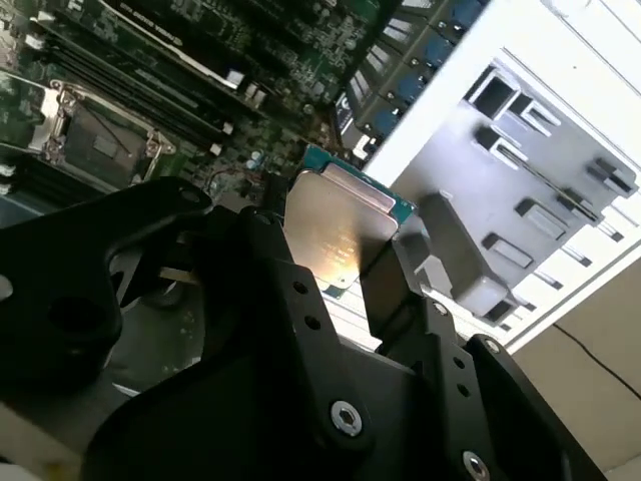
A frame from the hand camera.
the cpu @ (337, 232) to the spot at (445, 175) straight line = 0.260 m
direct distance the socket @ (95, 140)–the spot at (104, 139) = 0.008 m
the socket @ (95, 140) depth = 0.332 m
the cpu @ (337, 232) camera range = 0.146 m
